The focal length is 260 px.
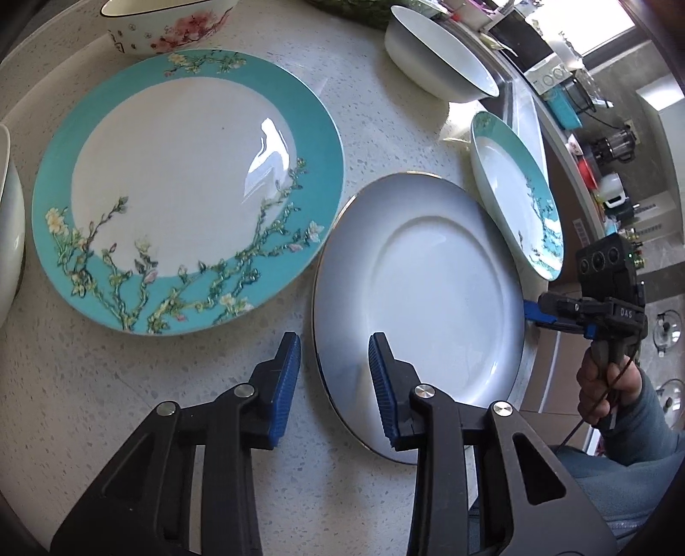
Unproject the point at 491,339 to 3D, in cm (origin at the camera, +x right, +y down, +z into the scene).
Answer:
(12.2, 4.6, 17.5)

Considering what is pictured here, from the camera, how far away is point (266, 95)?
13.4cm

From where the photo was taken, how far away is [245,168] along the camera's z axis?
0.123 meters

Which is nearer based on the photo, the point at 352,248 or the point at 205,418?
the point at 205,418

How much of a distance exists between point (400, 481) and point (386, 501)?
0.057 feet

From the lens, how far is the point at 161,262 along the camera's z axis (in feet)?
0.325

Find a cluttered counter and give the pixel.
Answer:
(600, 141)

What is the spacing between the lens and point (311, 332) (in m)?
0.126

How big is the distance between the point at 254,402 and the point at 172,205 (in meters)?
0.096

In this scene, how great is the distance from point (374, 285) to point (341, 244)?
2.9cm

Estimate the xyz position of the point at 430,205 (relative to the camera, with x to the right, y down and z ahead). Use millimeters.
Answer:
(64, -50, 163)

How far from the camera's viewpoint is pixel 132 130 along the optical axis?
97 millimetres

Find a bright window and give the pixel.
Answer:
(607, 30)

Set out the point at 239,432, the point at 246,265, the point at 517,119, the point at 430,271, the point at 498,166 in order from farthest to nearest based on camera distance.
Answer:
the point at 517,119, the point at 498,166, the point at 430,271, the point at 246,265, the point at 239,432

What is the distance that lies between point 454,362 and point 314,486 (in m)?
0.116

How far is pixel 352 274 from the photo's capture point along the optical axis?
13.0cm

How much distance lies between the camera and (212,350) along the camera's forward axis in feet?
0.346

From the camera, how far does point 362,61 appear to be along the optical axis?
188 millimetres

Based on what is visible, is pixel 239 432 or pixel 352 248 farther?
pixel 352 248
